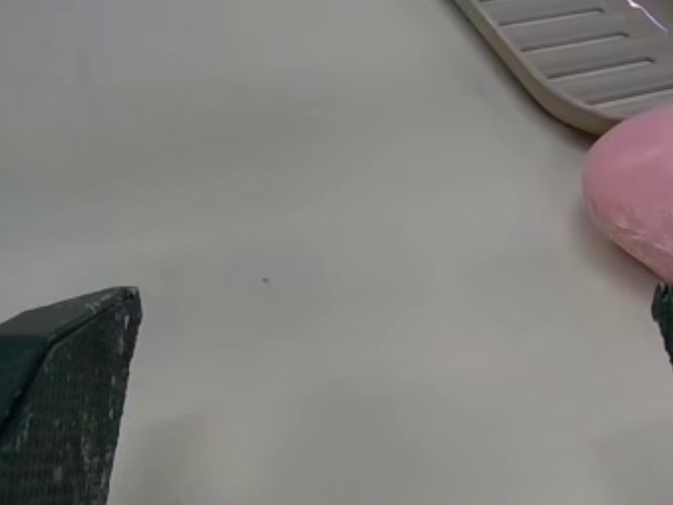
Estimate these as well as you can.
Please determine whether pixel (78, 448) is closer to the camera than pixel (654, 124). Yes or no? yes
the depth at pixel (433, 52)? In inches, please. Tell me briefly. Depth: 7.7 inches.
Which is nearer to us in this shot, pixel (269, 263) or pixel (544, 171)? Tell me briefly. Pixel (269, 263), by the look of it.
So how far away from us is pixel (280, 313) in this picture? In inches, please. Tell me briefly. Around 5.4 inches.
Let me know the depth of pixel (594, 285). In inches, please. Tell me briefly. Looks like 5.9 inches.
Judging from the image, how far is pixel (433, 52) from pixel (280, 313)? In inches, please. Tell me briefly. Straight line: 3.6 inches.
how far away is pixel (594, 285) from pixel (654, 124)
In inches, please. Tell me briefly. The distance is about 1.3 inches.
